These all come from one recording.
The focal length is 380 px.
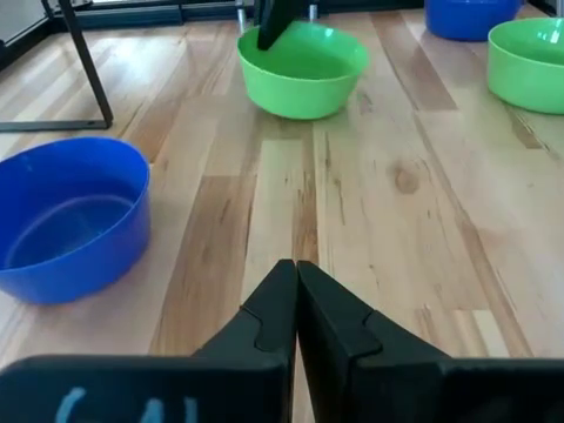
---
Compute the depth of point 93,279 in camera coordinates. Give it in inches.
Approximately 7.9 inches
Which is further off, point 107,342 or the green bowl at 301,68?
The green bowl at 301,68
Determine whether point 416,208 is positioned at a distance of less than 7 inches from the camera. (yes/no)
No
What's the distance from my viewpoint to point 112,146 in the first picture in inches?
Approximately 9.7 inches
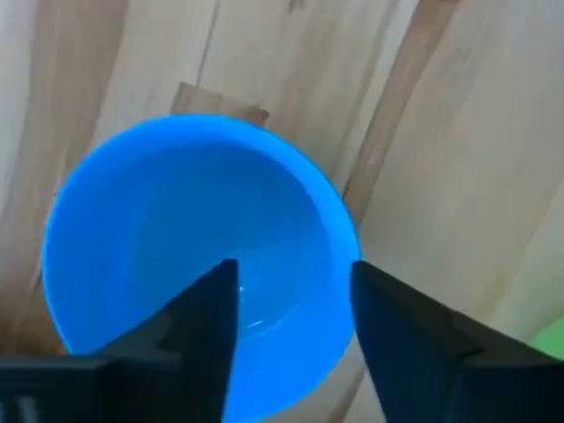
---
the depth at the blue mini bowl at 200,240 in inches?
Approximately 6.3 inches
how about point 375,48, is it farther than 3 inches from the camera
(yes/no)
Yes
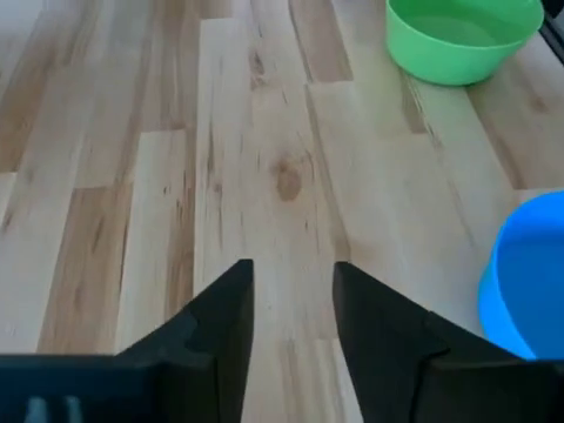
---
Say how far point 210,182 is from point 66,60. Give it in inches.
Approximately 7.8 inches
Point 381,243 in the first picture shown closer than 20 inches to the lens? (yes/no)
Yes
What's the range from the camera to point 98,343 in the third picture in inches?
Approximately 8.3 inches
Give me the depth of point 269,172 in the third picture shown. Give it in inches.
Approximately 10.8 inches
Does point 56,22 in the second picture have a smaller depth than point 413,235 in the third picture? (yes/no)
Yes
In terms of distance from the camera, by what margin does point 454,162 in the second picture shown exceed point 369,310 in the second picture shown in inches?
Approximately 3.1 inches
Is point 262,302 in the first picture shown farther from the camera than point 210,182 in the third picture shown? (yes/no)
No
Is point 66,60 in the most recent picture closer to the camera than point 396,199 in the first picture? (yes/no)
No
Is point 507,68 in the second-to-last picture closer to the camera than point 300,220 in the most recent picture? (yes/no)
Yes
